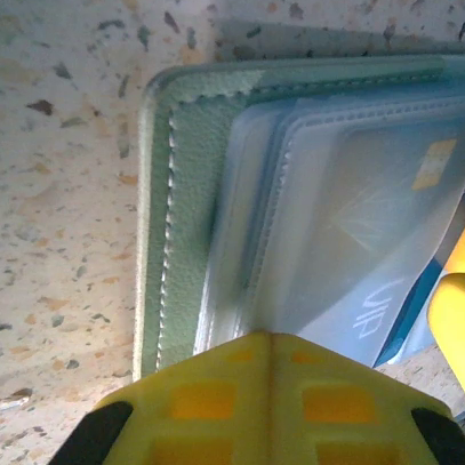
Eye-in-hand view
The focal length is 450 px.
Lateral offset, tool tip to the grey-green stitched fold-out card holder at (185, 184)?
0.013 meters to the left.
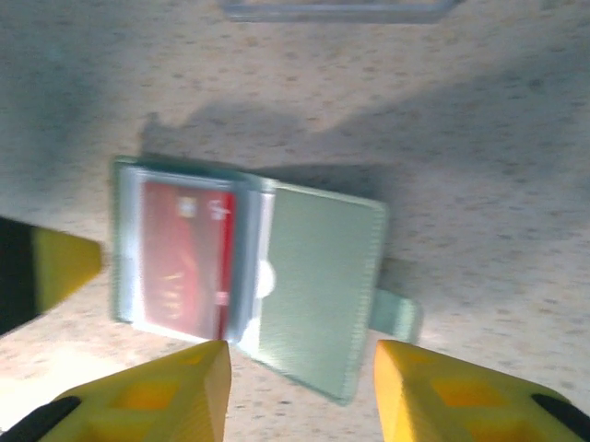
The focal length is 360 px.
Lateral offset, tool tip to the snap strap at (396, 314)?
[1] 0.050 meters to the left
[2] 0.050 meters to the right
2
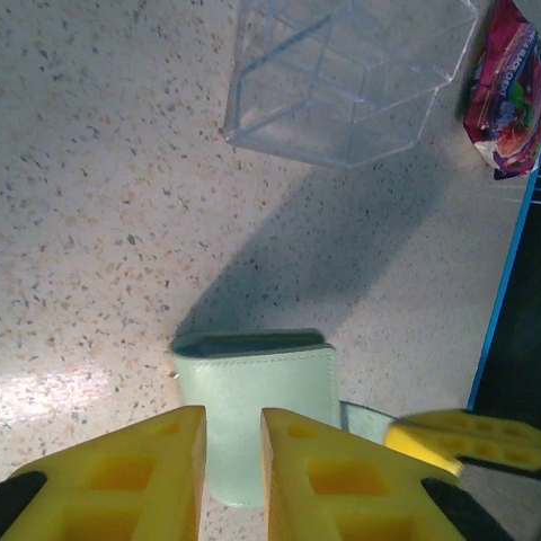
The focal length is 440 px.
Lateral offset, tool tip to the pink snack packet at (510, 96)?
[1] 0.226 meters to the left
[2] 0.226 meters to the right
2
